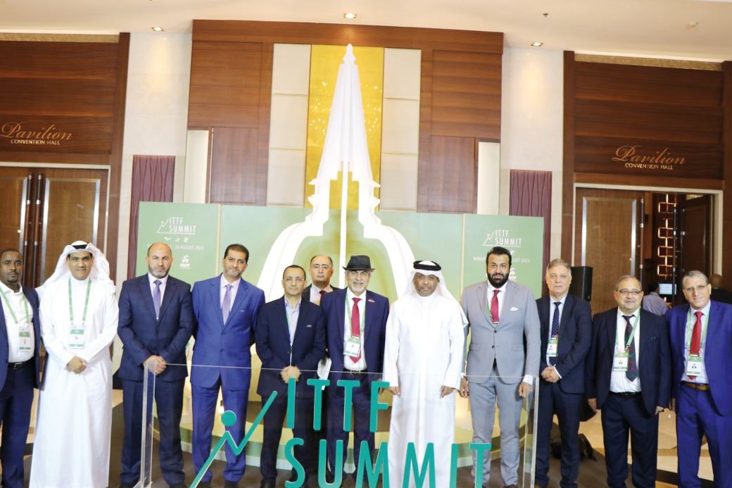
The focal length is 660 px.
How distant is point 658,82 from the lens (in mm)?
8568

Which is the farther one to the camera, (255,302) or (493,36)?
(493,36)

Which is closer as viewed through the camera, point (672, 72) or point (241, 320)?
point (241, 320)

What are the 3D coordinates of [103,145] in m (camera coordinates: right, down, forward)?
(-3.25, -1.22, 8.16)

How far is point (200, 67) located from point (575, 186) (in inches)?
193

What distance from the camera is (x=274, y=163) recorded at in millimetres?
7828

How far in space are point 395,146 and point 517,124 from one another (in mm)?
1644

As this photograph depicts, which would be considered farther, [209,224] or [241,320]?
[209,224]

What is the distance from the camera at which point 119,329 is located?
400 cm

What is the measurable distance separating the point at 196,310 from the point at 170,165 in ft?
14.4

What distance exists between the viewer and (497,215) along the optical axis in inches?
272

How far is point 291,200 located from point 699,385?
16.5 feet

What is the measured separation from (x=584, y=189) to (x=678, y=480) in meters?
4.94

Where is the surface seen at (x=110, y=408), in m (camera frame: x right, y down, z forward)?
(-1.57, 1.00, 4.03)

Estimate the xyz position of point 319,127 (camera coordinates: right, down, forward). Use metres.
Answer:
(-0.56, -1.39, 7.85)

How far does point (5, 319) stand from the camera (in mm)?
3730

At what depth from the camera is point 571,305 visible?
4.16 m

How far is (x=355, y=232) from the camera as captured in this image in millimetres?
6581

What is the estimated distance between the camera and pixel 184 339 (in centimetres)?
401

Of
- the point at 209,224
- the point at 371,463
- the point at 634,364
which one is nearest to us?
the point at 371,463

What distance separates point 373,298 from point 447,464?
1279mm

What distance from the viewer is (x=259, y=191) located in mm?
7794

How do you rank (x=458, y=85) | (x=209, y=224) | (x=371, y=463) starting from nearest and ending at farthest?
(x=371, y=463), (x=209, y=224), (x=458, y=85)
